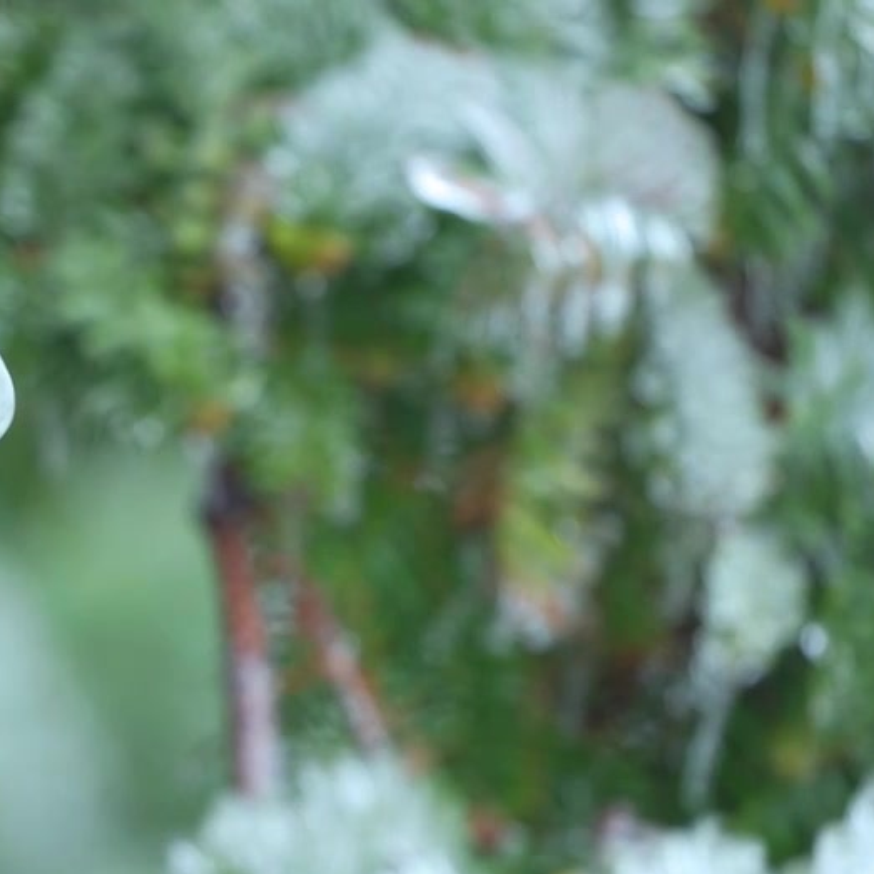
Prompt: Give an estimate of the distance between the reddish brown branch at (x=241, y=639) and the spot at (x=76, y=14).
a) 7.5 cm
b) 3.7 cm
c) 15.2 cm
Response: c

Prompt: Say the depth of the reddish brown branch at (x=241, y=639).
a) 70.6 cm
b) 35.8 cm
Response: a

Prompt: What distance separates the spot at (x=483, y=435) from the camera?
a) 113.1 cm
b) 72.5 cm
c) 46.5 cm
Response: b

Prompt: Estimate the camera's range to the spot at (x=76, y=14).
a) 72.5 cm
b) 20.6 cm
c) 38.6 cm
d) 11.0 cm
Response: a

Prompt: Tell me how far into the scene the spot at (x=632, y=650) sits, measured from the camera.
a) 37.8 cm
b) 72.8 cm
c) 269.6 cm
d) 140.0 cm
Response: b

Prompt: Is it more than 40 cm from the camera to the spot at (x=483, y=24)?
a) No
b) Yes
Response: b

